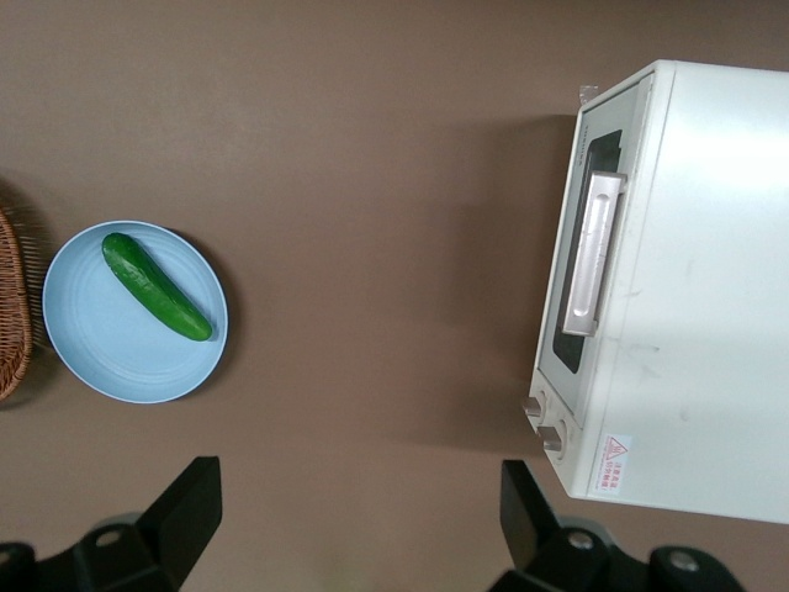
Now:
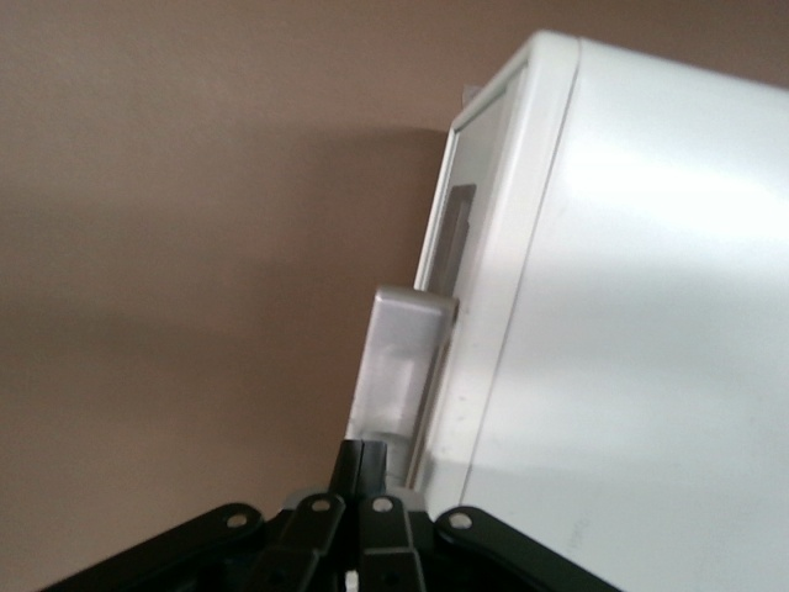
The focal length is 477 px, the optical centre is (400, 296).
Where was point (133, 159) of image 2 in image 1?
[388, 150]
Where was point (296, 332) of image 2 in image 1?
[484, 247]
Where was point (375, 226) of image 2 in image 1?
[530, 176]
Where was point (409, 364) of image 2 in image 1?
[608, 202]
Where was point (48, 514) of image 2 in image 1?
[333, 378]
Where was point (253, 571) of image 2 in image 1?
on the gripper
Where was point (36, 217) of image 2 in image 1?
[332, 190]
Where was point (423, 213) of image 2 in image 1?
[559, 166]
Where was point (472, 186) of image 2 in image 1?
[615, 132]
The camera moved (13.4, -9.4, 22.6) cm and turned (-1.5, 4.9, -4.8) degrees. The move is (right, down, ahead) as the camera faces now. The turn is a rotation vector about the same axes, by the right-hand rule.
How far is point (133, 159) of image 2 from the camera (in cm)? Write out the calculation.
Match in image 1: (388, 150)
Lens distortion: small
Corrected for the turn = (388, 150) rotated by (1.5, -4.9, 4.8) degrees = (360, 133)
Shift in x = 360 - 133 = 227 px
Pixels from centre = 360 - 400 = -40 px
Depth = (focal length * move right - pixels from centre * move ahead) / shift = (477 * 13.4 - (-40) * 22.6) / 227 = (6391.8 - (-904)) / 227 = 7295.8 / 227 = 32.1 cm
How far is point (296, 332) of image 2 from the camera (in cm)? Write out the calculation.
Match in image 1: (484, 247)
Lens distortion: small
Corrected for the turn = (484, 247) rotated by (1.5, -4.9, 4.8) degrees = (447, 240)
Shift in x = 447 - 296 = 151 px
Pixels from centre = 447 - 400 = 47 px
Depth = (focal length * move right - pixels from centre * move ahead) / shift = (477 * 13.4 - 47 * 22.6) / 151 = (6391.8 - 1062.2) / 151 = 5329.6 / 151 = 35.3 cm
